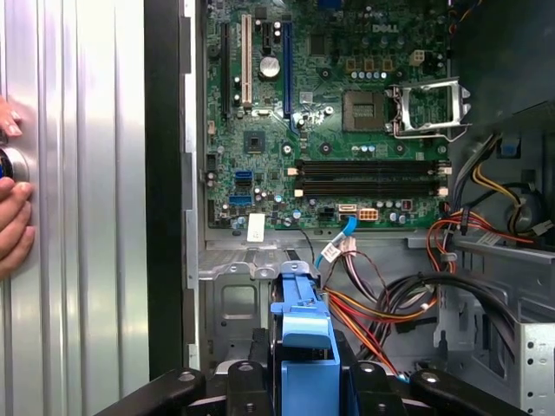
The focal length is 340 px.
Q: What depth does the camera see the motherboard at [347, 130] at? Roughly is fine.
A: 34 centimeters, roughly.
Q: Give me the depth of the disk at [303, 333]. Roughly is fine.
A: Depth: 12 centimeters.
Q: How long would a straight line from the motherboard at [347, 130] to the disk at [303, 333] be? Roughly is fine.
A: Roughly 26 centimeters in a straight line.
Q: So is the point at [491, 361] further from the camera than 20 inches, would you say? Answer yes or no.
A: no
